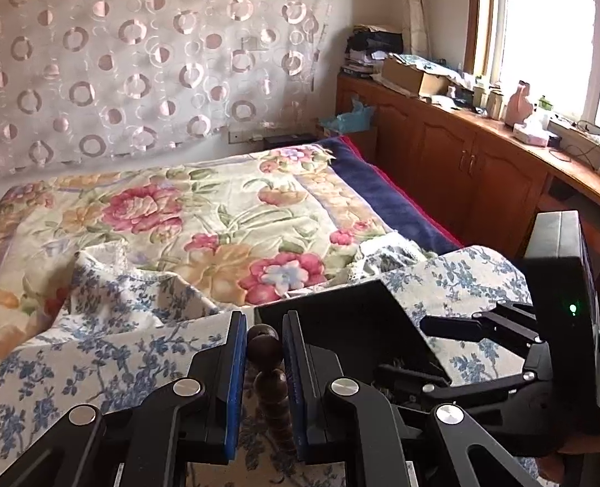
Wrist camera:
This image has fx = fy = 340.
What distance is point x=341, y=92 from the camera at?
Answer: Roughly 2.117 m
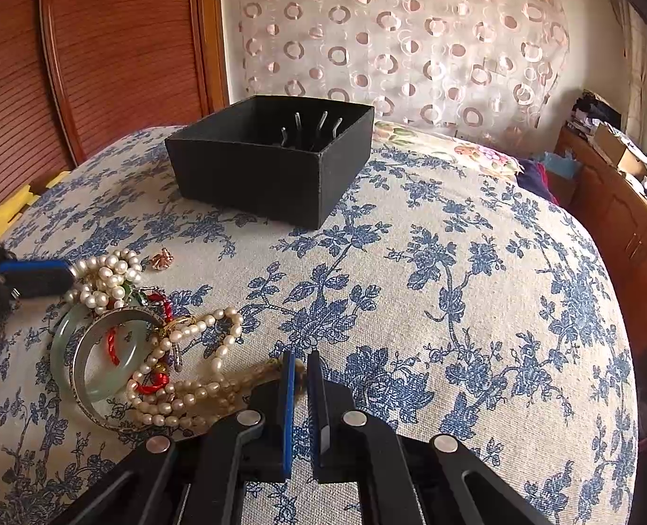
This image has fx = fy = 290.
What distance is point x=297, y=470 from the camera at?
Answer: Roughly 0.092 m
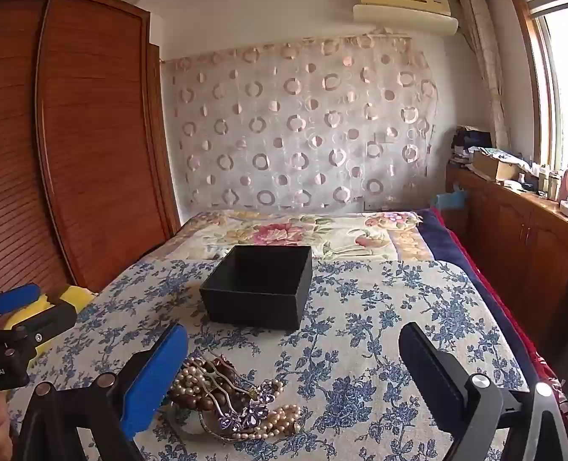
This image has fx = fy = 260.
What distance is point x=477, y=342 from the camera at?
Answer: Roughly 0.230 m
